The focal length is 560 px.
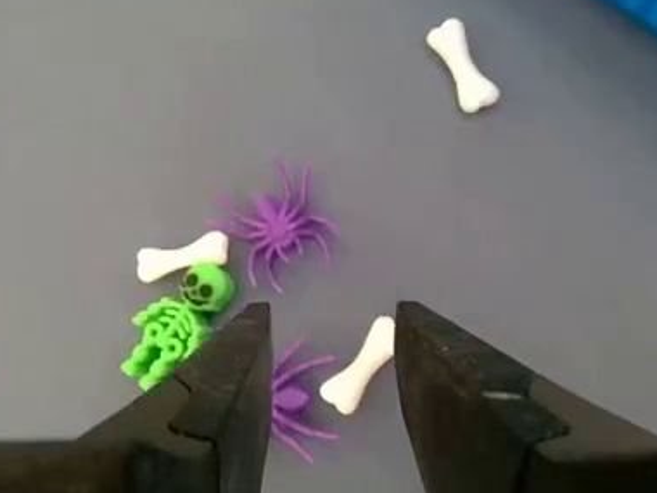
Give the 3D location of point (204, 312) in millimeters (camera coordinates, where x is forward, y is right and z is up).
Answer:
(142, -32, -17)

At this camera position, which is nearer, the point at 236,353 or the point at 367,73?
the point at 236,353

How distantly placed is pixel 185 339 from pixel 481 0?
11.7cm

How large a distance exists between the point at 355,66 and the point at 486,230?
0.056m

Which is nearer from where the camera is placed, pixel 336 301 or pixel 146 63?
pixel 336 301

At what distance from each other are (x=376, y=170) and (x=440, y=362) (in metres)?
0.070

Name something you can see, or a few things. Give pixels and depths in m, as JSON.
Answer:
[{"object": "green skeleton", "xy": [172, 327], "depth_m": 0.137}, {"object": "white bone", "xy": [358, 365], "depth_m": 0.135}, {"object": "purple spider", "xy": [294, 396], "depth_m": 0.137}]

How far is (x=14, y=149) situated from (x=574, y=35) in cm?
16.0

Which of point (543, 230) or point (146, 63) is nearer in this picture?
point (543, 230)

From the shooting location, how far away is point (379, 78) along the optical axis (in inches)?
5.95

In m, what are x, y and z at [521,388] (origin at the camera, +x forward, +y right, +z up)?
(0.072, 0.024, -0.017)

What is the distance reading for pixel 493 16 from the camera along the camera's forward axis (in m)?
0.150

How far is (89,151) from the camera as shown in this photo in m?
0.160

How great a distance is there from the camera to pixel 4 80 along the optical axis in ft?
0.553

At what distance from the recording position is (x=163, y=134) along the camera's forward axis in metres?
0.157

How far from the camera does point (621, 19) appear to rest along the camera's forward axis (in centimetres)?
14.5

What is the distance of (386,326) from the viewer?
136 millimetres

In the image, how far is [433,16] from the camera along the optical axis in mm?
152
